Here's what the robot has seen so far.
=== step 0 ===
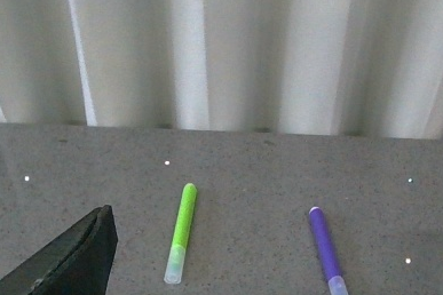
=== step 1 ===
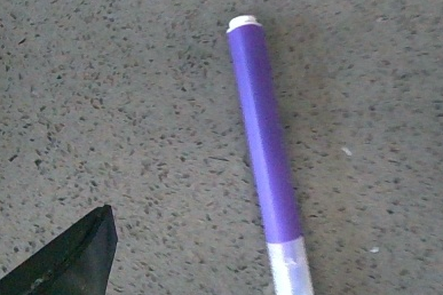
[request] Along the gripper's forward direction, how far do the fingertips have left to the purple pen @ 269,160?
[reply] ~7.8 cm.
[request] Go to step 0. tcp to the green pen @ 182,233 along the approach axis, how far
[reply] ~27.6 cm.
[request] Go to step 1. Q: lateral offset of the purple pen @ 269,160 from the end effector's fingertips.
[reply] 0.2 cm left.
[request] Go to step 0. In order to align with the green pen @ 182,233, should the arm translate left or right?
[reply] Left.
